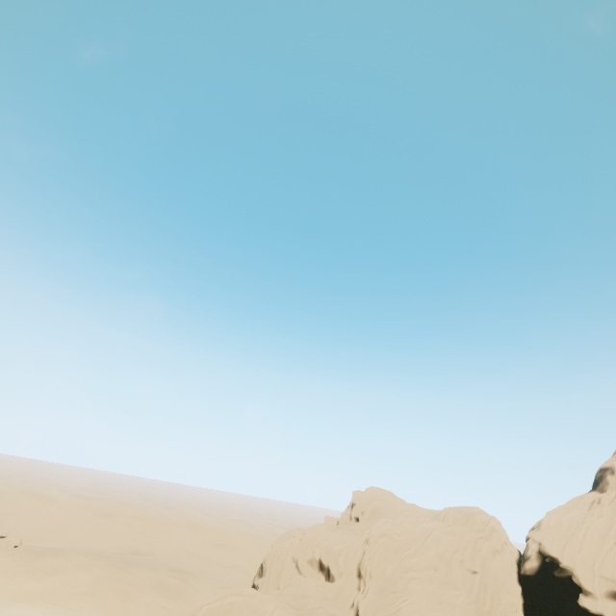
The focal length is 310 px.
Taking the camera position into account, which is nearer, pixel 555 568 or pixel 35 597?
pixel 555 568

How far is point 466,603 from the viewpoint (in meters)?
39.1

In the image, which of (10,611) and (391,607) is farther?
(10,611)

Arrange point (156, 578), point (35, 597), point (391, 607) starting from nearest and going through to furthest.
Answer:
1. point (391, 607)
2. point (35, 597)
3. point (156, 578)

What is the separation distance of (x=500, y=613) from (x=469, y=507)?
48.2 ft

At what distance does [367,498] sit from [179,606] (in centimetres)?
4118

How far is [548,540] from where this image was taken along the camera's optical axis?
3912cm

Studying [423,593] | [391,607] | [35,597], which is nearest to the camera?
[391,607]

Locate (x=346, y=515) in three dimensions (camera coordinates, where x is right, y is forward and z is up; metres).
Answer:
(7.68, 60.66, -40.85)

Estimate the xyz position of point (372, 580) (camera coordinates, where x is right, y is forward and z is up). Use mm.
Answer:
(8254, 39719, -35188)

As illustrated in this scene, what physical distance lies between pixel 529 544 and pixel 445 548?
10793mm

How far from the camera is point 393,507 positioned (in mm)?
55375

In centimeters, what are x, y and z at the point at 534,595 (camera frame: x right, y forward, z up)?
(2900, 3941, -3676)

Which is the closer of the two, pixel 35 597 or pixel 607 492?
pixel 607 492

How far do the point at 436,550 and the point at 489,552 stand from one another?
726 cm

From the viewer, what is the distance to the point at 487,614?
1511 inches

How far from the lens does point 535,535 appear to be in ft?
135

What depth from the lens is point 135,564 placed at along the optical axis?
228 feet

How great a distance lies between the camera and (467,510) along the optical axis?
50656mm

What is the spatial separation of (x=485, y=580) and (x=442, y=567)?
538 centimetres

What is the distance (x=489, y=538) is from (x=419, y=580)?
13555mm

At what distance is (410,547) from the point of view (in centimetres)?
4459

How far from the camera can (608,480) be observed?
42562 millimetres
